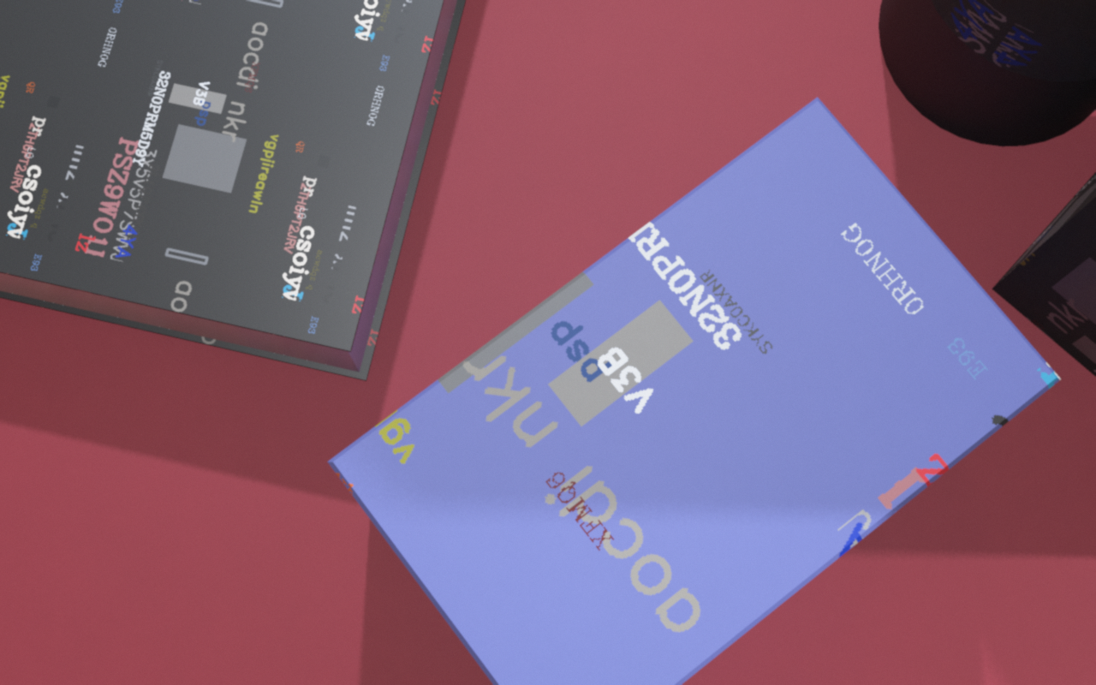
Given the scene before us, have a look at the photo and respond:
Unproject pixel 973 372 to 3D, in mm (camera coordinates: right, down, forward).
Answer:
(78, 6, 276)

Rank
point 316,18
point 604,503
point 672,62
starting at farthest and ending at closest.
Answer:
point 672,62 > point 316,18 > point 604,503

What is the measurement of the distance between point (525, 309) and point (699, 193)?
81mm

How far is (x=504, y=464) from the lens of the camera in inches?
10.70

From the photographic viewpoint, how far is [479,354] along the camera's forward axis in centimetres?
27.6

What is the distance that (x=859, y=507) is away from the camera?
27.1cm

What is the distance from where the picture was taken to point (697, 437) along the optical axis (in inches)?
10.75

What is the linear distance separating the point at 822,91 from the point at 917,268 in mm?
99

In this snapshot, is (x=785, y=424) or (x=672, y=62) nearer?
(x=785, y=424)

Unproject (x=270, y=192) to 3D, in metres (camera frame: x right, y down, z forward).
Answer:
(-0.060, -0.033, 0.327)

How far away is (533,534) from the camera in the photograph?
26.9 cm

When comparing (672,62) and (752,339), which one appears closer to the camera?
(752,339)

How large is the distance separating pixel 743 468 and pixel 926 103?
131 millimetres

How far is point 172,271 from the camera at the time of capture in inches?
12.73

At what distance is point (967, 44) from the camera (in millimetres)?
327

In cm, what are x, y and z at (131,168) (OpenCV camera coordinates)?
(-9.1, -3.8, 32.8)

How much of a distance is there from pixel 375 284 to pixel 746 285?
100 mm

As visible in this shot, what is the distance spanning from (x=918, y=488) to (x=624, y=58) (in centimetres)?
14.5

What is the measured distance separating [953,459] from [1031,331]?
0.094 metres

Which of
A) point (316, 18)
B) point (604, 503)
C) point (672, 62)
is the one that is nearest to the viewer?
point (604, 503)

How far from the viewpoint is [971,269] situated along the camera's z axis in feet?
1.174

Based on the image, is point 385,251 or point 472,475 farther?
point 385,251

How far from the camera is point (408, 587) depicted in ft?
1.115
